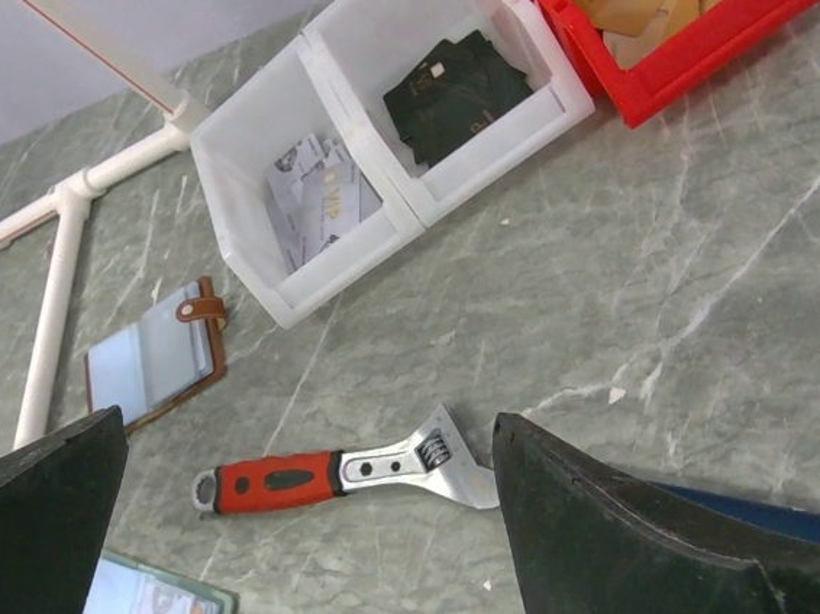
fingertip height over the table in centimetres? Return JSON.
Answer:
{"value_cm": 23.1}
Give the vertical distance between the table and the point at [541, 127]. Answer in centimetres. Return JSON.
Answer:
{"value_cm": 3.3}
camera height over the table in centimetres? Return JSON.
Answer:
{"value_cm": 34.8}
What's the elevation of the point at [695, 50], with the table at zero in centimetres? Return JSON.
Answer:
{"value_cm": 3.8}
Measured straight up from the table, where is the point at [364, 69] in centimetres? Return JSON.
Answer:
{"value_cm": 2.8}
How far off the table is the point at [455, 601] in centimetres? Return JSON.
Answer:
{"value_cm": 0.0}
